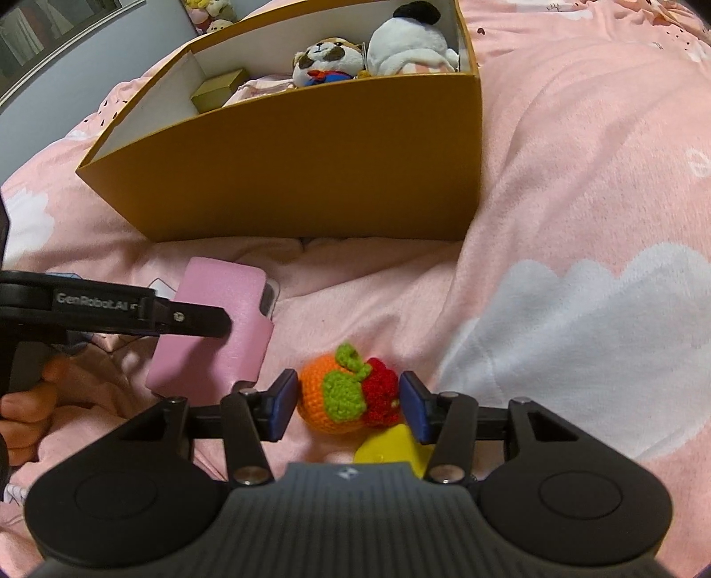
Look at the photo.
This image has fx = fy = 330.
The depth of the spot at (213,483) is 5.1 centimeters.
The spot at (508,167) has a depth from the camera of 14.5 centimeters.
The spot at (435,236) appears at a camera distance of 20.6 centimeters.
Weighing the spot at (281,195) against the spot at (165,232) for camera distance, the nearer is the spot at (281,195).
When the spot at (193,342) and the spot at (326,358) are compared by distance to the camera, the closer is the spot at (326,358).
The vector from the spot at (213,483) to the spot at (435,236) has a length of 18.9 centimeters.
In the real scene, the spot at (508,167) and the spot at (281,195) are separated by 13.3 centimeters, point to point.
